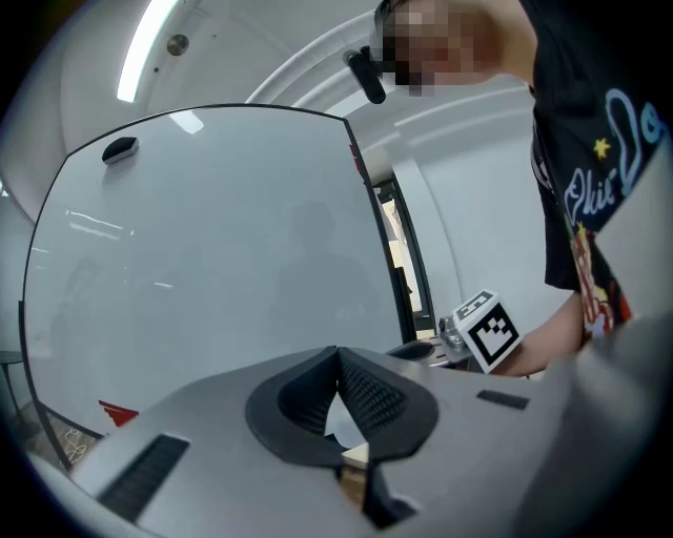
**Question:** Depth of the spot at (242, 240) from the viewer, in inches? Roughly is fine. Spell it out.
**Answer:** Ten inches.

**Question:** In terms of distance to the camera, which is greater: the spot at (358, 156) or the spot at (241, 133)?
**Answer:** The spot at (358, 156).

**Question:** The spot at (363, 166) vs the spot at (444, 149): is the first one farther from the camera?
**Answer:** No.

**Question:** how far apart the spot at (242, 240) and the spot at (358, 156)
Report lengths in inches. Roughly is fine. Spell it out.
**Answer:** Sixteen inches.

**Question:** Is the spot at (205, 365) further away from the camera than the spot at (472, 286)?
**Answer:** No.

**Question:** Estimate how far the spot at (241, 133) lies from the spot at (472, 286) in the physical scene. Report lengths in inches. Roughly is fine. Spell it out.
**Answer:** Thirty-five inches.

**Question:** Tell me how far it is between the spot at (444, 149) and the spot at (363, 166). Report lengths in inches. Roughly is fine. Spell it out.
**Answer:** Twenty inches.

